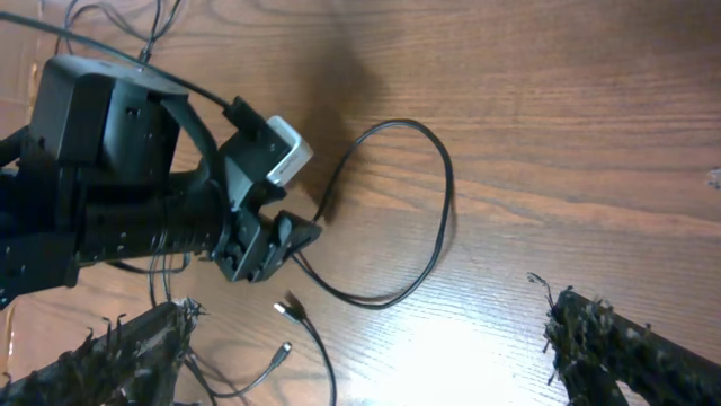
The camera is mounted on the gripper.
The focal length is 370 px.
Q: Which is the more faraway one, the point at (644, 352) or the point at (615, 141)?
A: The point at (615, 141)
Q: distance camera the point at (64, 95)
Measure in centimeters.
A: 18.8 centimetres
Q: The point at (644, 352) from the point at (125, 211), distance, in centimeters?
A: 25.7 centimetres
Q: Who's farther from the camera here, the point at (184, 98) or the point at (634, 361)?
A: The point at (184, 98)
Q: what depth is the point at (125, 211) at
Measure in centimeters.
A: 22.8 centimetres
Q: distance camera the point at (677, 63)
Measure in centimeters.
A: 25.9 centimetres
